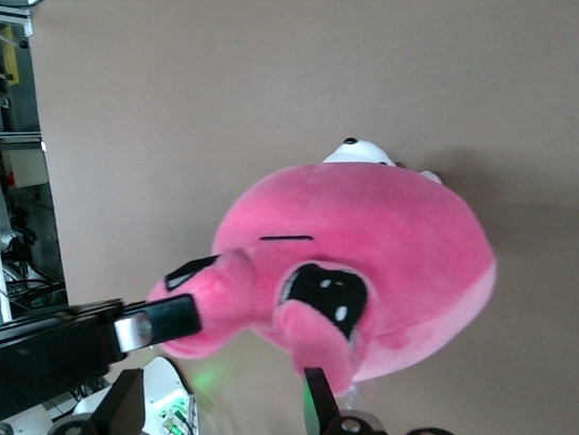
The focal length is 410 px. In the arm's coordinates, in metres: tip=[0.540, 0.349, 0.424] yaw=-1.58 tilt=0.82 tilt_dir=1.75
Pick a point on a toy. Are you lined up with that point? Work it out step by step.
Toy: pixel (384, 245)
Spot straight below the gripper: (285, 349)
Error right in the image: about 0.022 m
Error up in the image: about 0.045 m
Image right, in the arm's axes = (cos(yaw), sin(yaw)) = (cos(-1.58), sin(-1.58)) = (-0.009, -1.000)
Image up, in the arm's axes = (-sin(yaw), cos(yaw)) = (1.000, -0.009)
Move = error right * image right + error up * image up = 0.022 * (-0.009, -1.000) + 0.045 * (1.000, -0.009) = (0.045, -0.022) m
Target = tip + move = (0.540, 0.349) + (0.045, -0.022) = (0.585, 0.327) m
Distance to move = sqrt(0.045^2 + (-0.022)^2) = 0.050 m
Lined up (within 0.02 m)? 0.050 >= 0.02, so no
